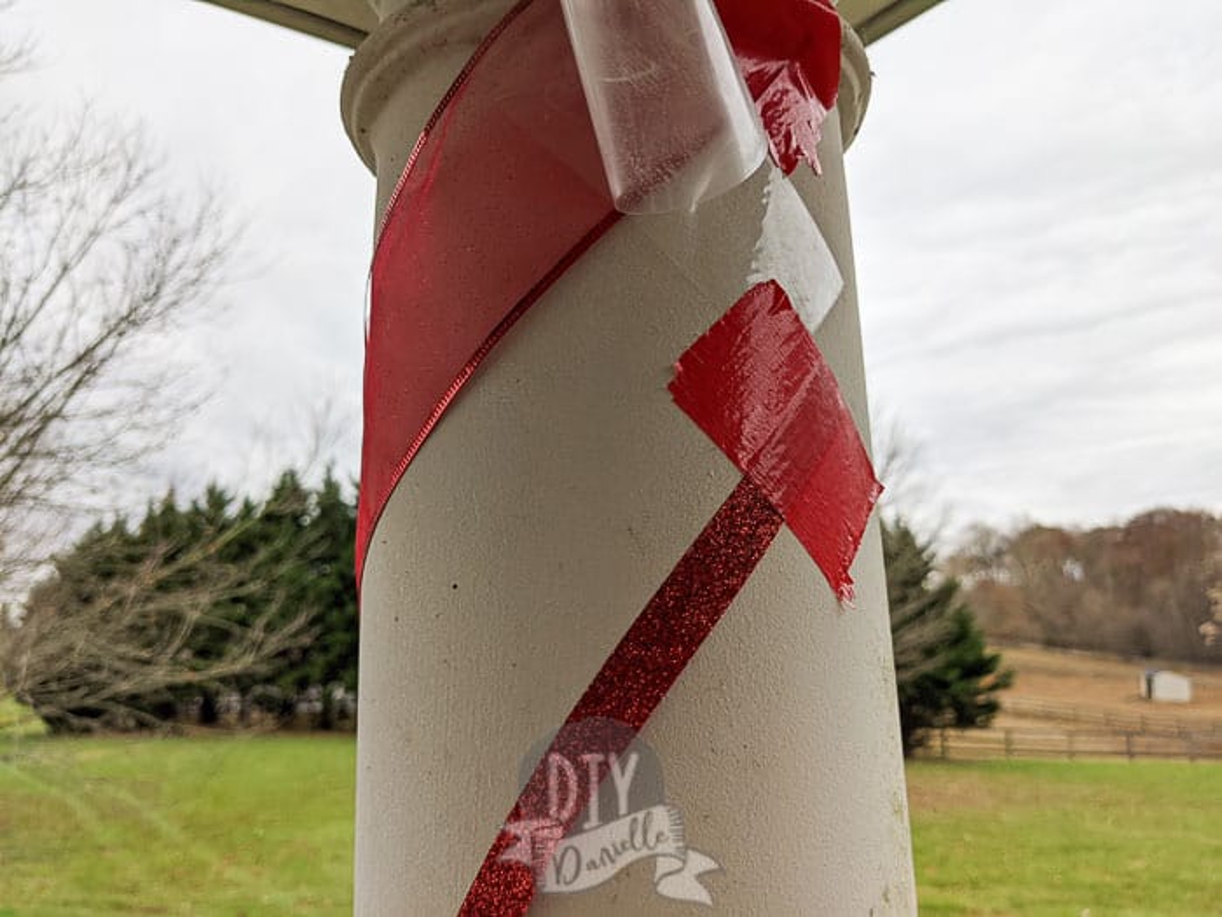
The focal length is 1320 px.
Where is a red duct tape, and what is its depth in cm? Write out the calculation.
Position in the image: (782, 425)
Edges: (727, 313), (849, 596)
Span in pixels = √((849 − 727)² + (596 − 313)²) = 308 px
Real span ≈ 10.0 cm
Depth = focal length × real span ÷ span in pixels = 1320 × 10.0 ÷ 308 = 42.9 cm
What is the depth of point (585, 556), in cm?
41.1
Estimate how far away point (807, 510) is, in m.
0.42
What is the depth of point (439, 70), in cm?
47.4
